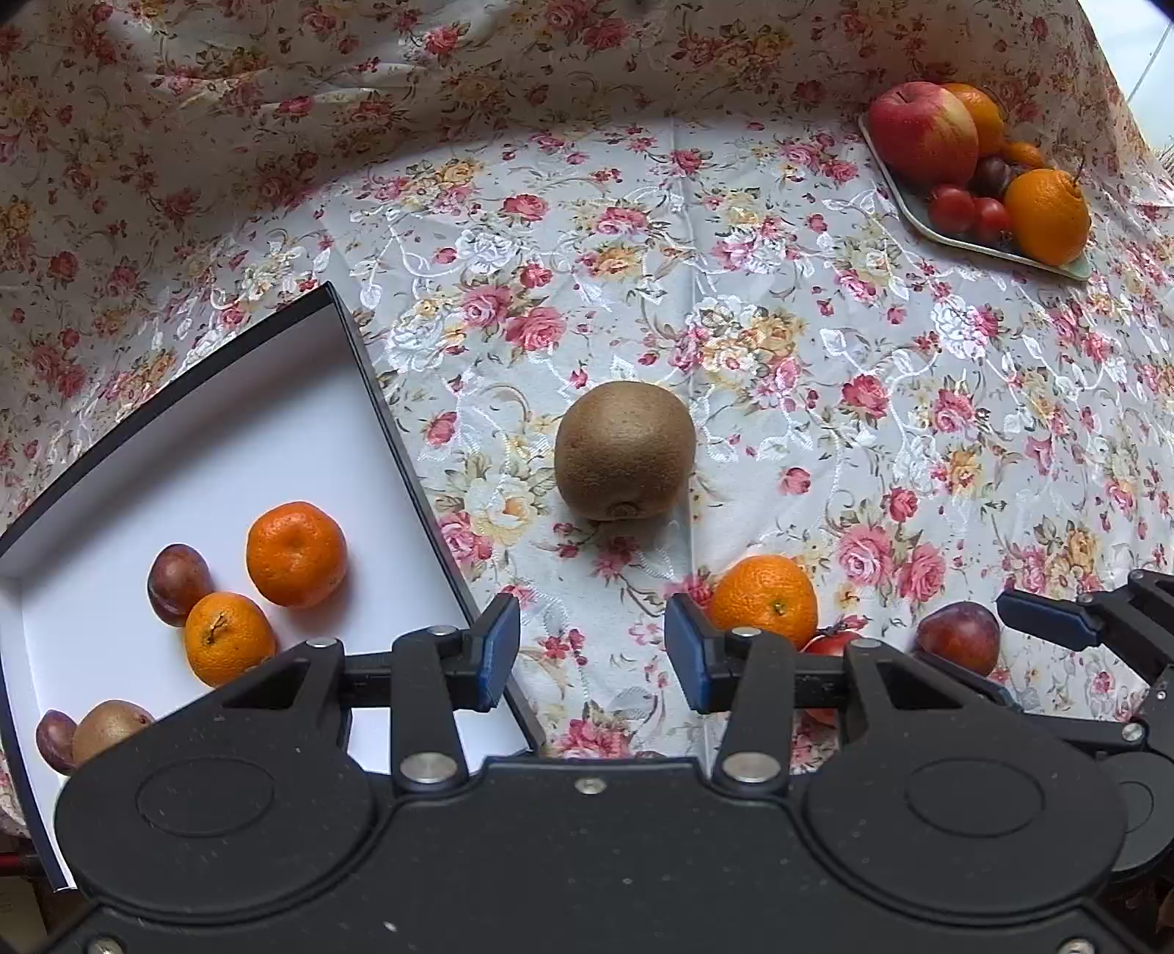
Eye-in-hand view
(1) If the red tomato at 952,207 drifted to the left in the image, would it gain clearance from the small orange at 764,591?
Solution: No
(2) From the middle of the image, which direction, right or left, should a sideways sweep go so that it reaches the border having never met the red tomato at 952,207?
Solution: Left
